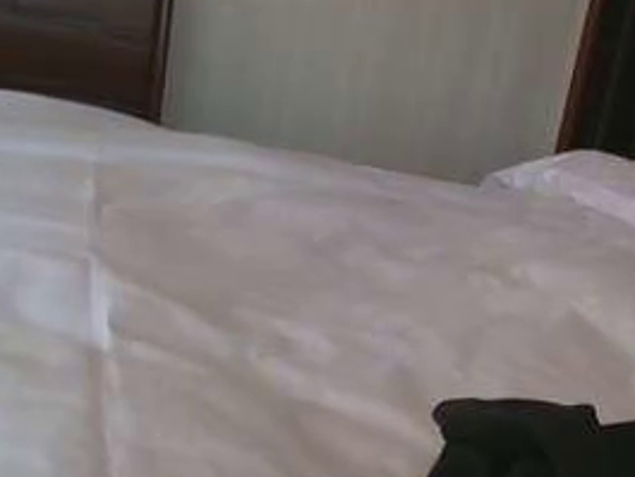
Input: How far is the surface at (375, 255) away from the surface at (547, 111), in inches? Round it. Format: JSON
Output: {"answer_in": 117}
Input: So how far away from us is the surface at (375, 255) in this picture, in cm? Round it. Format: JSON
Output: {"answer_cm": 86}
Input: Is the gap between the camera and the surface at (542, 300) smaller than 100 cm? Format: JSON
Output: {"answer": true}
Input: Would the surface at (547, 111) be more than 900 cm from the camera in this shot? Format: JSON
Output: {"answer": false}
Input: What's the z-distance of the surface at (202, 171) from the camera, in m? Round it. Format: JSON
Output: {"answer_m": 1.07}
